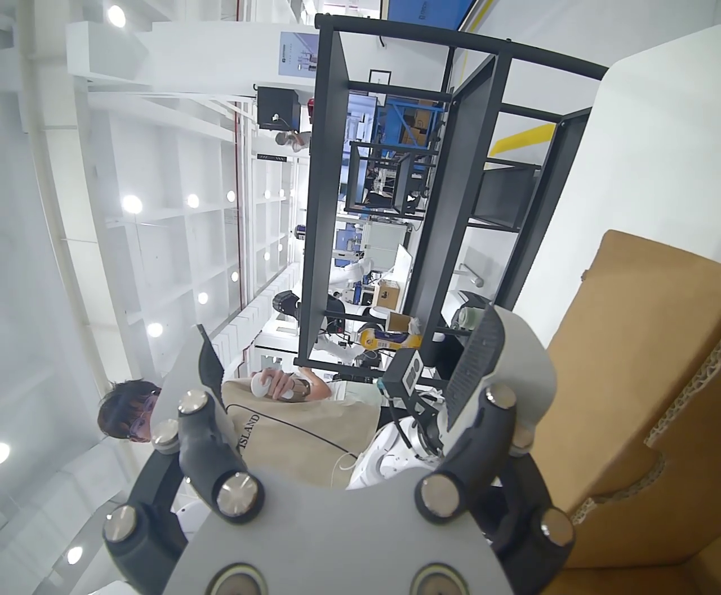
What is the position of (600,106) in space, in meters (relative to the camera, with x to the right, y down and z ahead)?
(0.352, -0.279, 0.357)

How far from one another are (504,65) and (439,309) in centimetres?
50.7

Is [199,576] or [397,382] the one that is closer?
[199,576]

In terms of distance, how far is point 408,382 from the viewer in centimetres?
34.8

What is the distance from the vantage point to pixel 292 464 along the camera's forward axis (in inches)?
29.38

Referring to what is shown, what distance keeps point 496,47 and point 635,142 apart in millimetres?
305

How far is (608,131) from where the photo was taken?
0.342m

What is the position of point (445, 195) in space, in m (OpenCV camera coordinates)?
(0.244, -0.280, 0.737)

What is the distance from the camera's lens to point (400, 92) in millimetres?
725

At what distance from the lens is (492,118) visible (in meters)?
0.506

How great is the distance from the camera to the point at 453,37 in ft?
1.402

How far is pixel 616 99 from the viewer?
1.075 ft

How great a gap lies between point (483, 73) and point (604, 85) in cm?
29.8

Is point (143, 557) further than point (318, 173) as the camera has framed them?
No

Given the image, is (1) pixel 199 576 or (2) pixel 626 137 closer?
(1) pixel 199 576

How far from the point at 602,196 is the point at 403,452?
1.490 feet

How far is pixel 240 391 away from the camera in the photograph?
2.835ft

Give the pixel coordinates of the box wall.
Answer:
(619,367)
